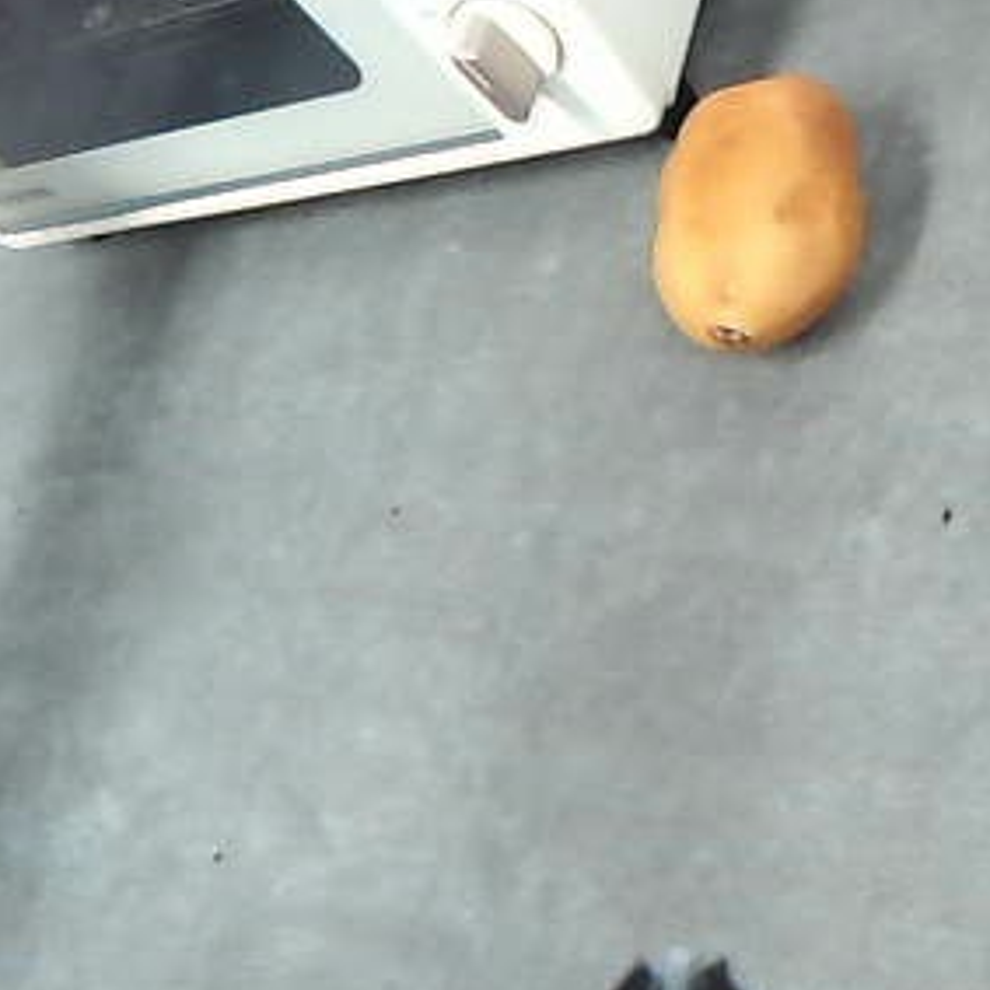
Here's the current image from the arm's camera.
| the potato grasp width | 6.2 centimetres. |
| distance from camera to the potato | 45.6 centimetres. |
